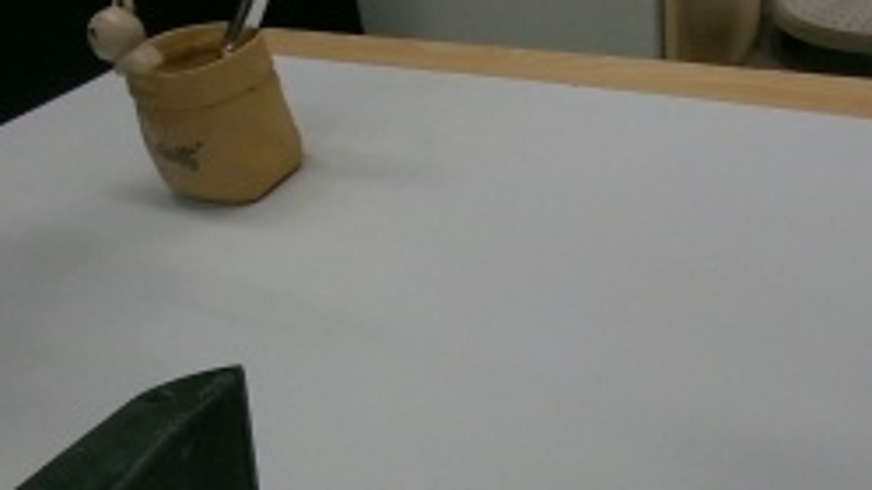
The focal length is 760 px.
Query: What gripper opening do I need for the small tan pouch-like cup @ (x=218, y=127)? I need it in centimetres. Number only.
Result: 7.8
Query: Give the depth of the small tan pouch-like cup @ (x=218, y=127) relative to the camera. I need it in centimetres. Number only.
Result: 39.1
